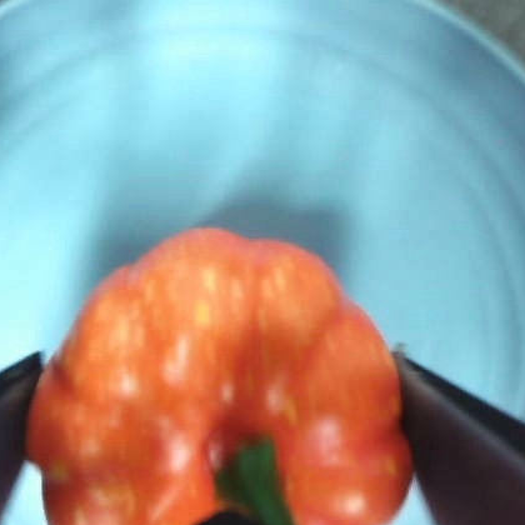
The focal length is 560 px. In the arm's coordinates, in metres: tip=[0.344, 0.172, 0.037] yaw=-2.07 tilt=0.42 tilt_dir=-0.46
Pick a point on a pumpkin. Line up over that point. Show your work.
Pumpkin: pixel (221, 391)
Where the gripper would land: (218, 367)
Gap right in the picture ~ 0.001 m
Gap up in the picture ~ 0.000 m
Picture right, in the arm's axes = (cos(yaw), sin(yaw)) = (cos(-2.07), sin(-2.07)) = (-0.479, -0.878)
Picture up, in the arm's axes = (-sin(yaw), cos(yaw)) = (0.878, -0.479)
Move = gap right * picture right + gap up * picture up = 0.001 * (-0.479, -0.878) + 0.000 * (0.878, -0.479) = (0.000, -0.001) m
New position = tip + move = (0.344, 0.172) + (0.000, -0.001) = (0.344, 0.171) m
Length of the move = sqrt(0.000**2 + (-0.001)**2) = 0.001 m
Lined up already (within 0.02 m)? 0.001 < 0.02, so yes
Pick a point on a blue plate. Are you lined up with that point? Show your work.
Blue plate: pixel (185, 124)
Where the gripper would land: (218, 367)
Gap right in the picture ~ -0.011 m
Gap up in the picture ~ 0.064 m
Picture right, in the arm's axes = (cos(yaw), sin(yaw)) = (cos(-2.07), sin(-2.07)) = (-0.479, -0.878)
Picture up, in the arm's axes = (-sin(yaw), cos(yaw)) = (0.878, -0.479)
Move = gap right * picture right + gap up * picture up = -0.011 * (-0.479, -0.878) + 0.064 * (0.878, -0.479) = (0.061, -0.021) m
New position = tip + move = (0.344, 0.172) + (0.061, -0.021) = (0.405, 0.151) m
Length of the move = sqrt(0.061**2 + (-0.021)**2) = 0.065 m
Lined up (within 0.02 m)? 0.065 >= 0.02, so no
